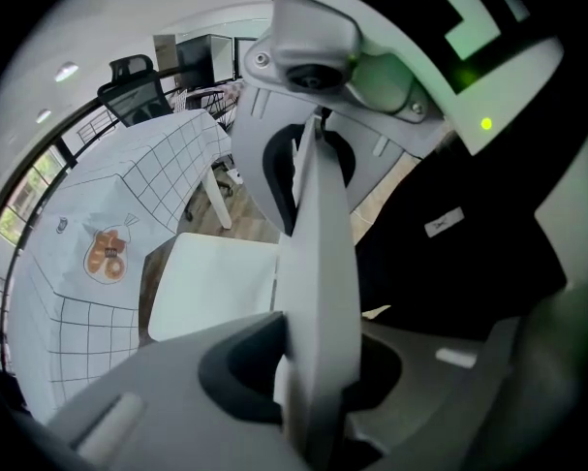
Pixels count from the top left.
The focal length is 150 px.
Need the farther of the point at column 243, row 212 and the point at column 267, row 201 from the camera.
The point at column 243, row 212
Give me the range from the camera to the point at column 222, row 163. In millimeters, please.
1265 millimetres
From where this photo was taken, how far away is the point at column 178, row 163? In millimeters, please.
377 millimetres
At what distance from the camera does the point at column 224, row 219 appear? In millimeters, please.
893 millimetres
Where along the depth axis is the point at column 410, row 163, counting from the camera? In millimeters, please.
1884 millimetres
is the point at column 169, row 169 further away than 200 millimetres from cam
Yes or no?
Yes
